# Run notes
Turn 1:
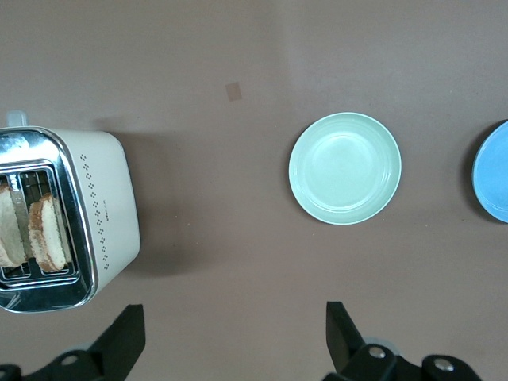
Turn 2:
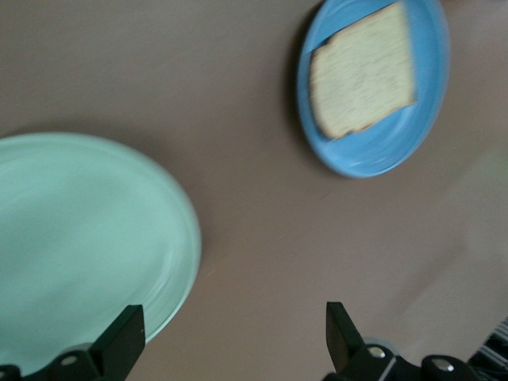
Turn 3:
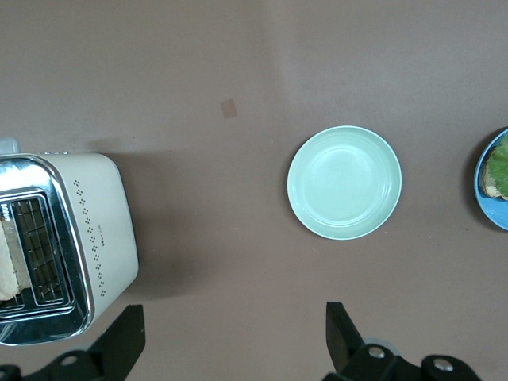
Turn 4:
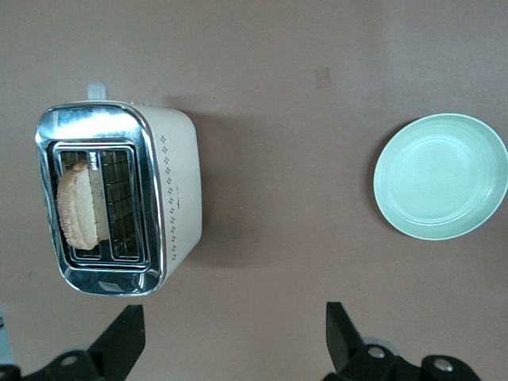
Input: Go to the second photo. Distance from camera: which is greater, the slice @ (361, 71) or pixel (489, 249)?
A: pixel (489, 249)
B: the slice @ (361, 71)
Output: A: pixel (489, 249)
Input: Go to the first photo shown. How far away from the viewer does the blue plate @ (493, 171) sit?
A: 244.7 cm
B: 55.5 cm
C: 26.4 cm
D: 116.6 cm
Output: B: 55.5 cm
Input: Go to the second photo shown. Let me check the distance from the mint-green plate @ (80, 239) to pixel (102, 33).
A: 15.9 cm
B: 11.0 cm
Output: A: 15.9 cm
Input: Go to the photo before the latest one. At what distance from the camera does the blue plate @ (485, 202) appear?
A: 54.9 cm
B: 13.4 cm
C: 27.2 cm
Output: A: 54.9 cm
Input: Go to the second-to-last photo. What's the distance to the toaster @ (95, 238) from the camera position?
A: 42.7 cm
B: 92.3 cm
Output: A: 42.7 cm
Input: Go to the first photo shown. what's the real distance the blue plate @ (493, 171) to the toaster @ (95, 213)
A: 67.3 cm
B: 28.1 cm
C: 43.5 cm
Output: A: 67.3 cm
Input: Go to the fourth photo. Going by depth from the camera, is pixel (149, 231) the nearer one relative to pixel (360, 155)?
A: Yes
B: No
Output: A: Yes
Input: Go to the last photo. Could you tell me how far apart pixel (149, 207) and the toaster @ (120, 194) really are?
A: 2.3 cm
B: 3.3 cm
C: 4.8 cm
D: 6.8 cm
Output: C: 4.8 cm
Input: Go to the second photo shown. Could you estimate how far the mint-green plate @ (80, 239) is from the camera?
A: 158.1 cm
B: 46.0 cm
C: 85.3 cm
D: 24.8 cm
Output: D: 24.8 cm
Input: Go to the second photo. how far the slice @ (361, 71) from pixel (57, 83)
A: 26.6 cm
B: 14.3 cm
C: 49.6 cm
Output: A: 26.6 cm
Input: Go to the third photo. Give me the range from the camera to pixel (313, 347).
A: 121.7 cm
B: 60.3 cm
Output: B: 60.3 cm
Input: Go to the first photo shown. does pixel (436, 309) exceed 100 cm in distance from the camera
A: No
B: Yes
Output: A: No
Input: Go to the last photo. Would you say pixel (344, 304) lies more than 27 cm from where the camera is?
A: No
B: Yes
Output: B: Yes
